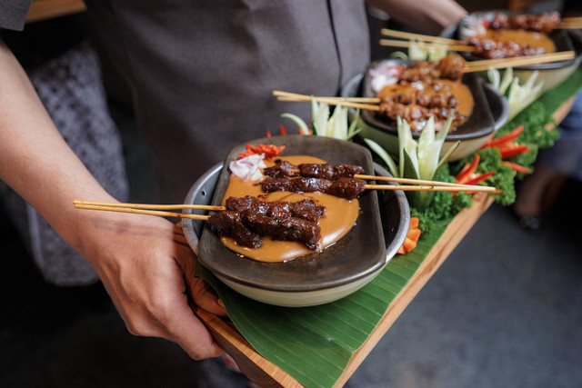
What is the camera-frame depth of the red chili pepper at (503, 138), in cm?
77.3
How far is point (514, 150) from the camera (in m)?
0.770
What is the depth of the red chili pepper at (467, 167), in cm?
73.4
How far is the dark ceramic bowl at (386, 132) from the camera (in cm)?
73.9
